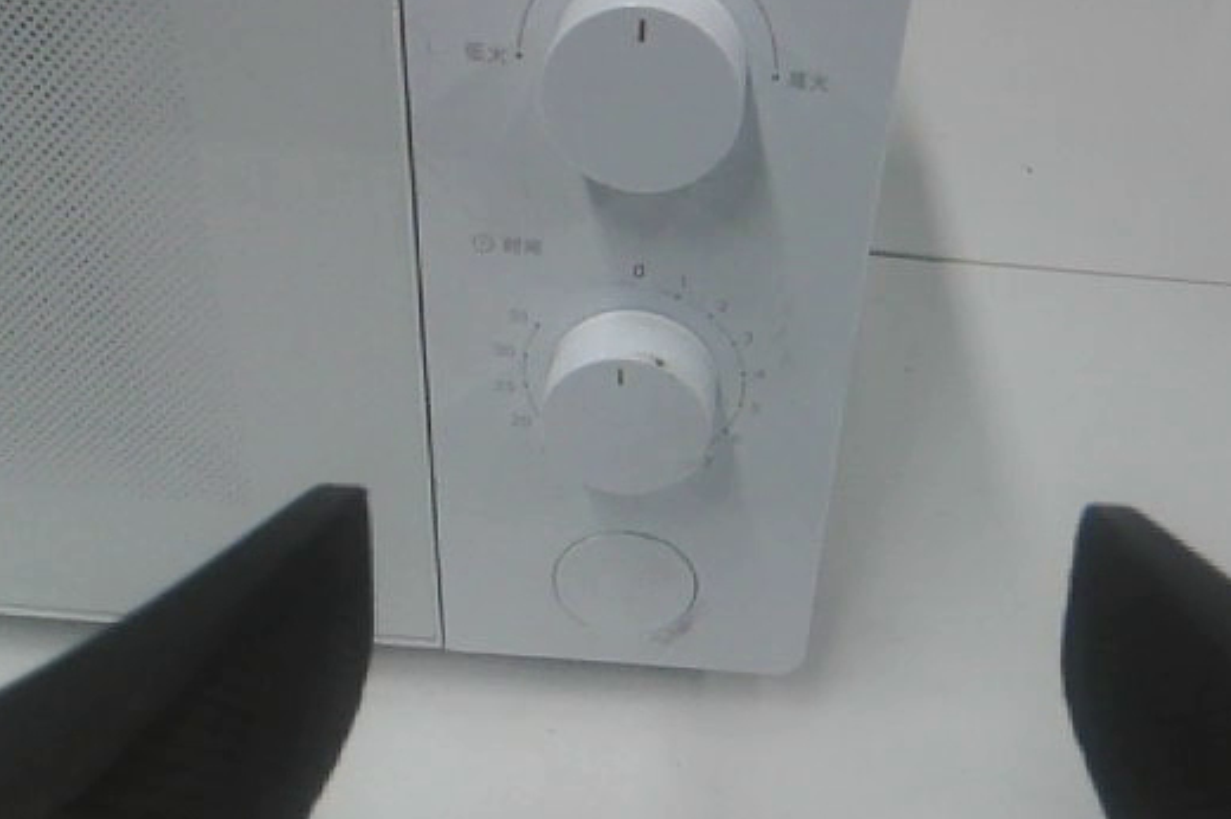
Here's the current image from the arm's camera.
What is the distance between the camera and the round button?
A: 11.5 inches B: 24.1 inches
A
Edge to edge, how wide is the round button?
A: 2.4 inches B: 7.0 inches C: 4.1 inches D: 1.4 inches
D
